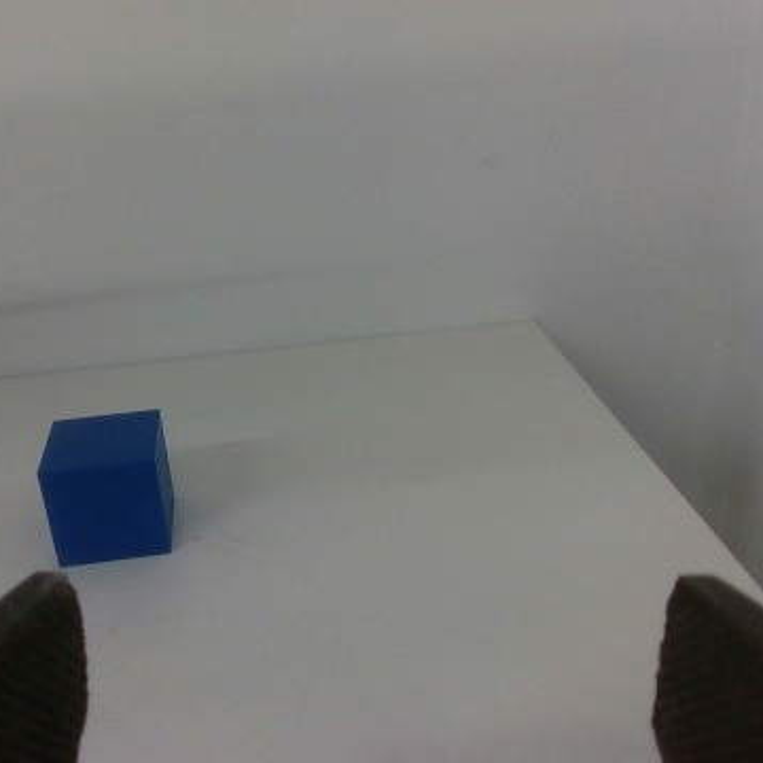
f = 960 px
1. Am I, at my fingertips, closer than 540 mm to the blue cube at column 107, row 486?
Yes
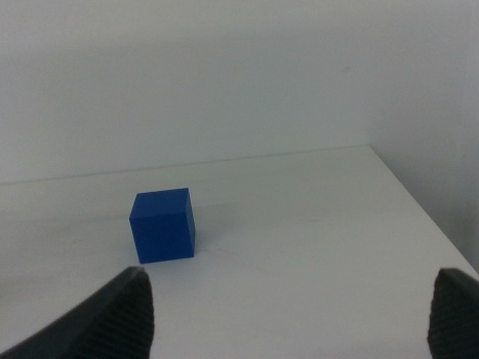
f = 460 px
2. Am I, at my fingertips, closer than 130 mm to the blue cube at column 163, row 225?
No
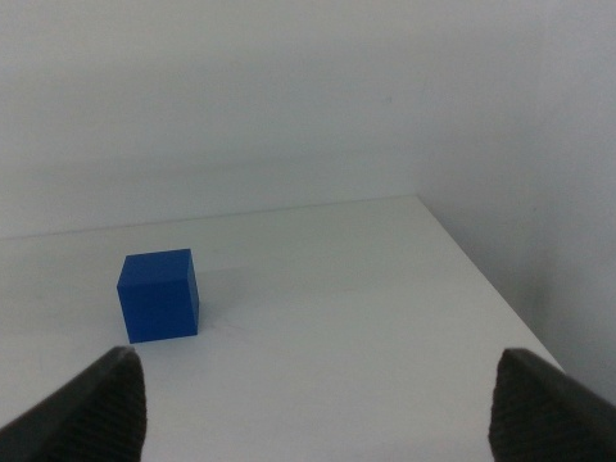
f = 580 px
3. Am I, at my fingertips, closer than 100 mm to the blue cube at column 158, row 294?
No
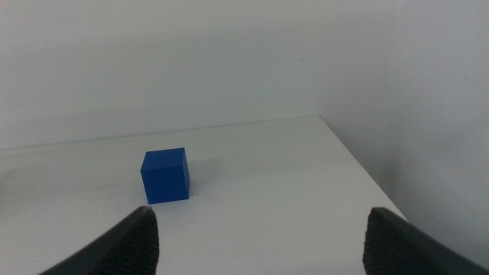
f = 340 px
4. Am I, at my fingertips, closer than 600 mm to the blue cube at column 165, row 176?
Yes
